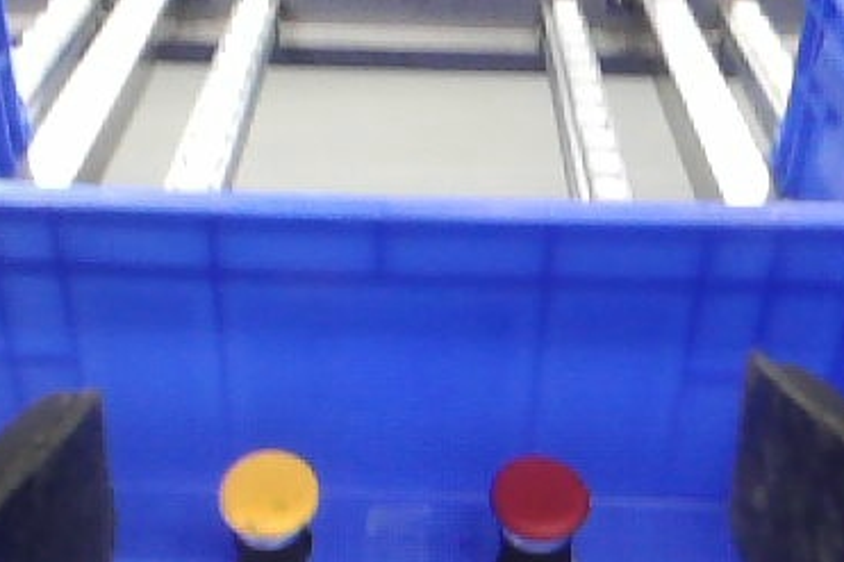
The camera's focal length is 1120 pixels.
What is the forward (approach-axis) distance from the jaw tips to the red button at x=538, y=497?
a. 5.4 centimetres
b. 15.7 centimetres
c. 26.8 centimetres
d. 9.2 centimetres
c.
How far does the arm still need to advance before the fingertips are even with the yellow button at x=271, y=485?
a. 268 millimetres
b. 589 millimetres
a.
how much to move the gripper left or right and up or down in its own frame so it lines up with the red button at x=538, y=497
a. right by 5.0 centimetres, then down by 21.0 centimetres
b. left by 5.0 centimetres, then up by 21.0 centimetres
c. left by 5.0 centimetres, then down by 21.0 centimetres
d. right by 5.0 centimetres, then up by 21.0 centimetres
a.
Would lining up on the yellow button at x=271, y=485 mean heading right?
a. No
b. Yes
a.
